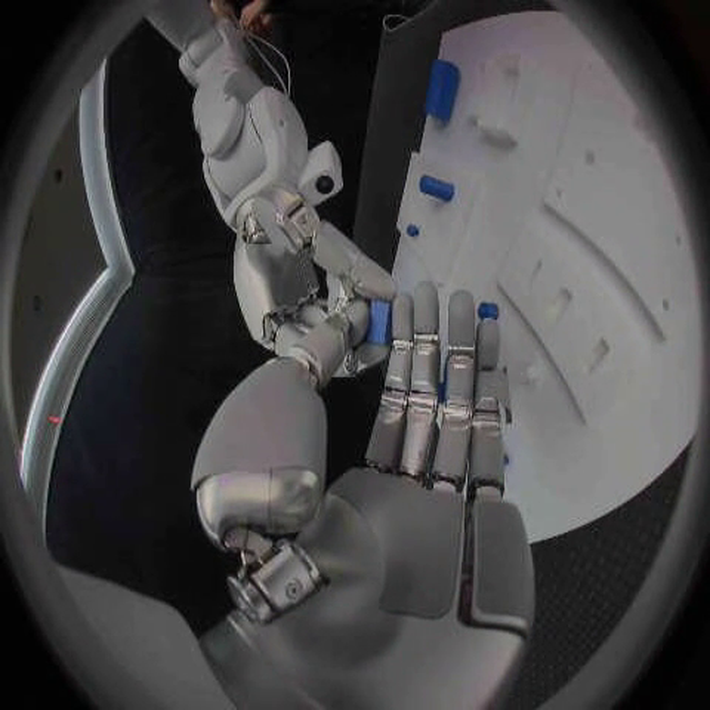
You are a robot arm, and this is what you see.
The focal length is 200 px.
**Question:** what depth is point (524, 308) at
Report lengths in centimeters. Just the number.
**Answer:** 12.0

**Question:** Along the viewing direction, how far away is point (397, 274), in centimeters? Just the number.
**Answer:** 35.9

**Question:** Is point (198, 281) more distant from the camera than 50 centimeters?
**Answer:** yes

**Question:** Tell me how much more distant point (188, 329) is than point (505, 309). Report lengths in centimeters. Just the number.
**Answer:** 71.1

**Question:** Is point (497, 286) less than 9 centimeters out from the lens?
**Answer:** no

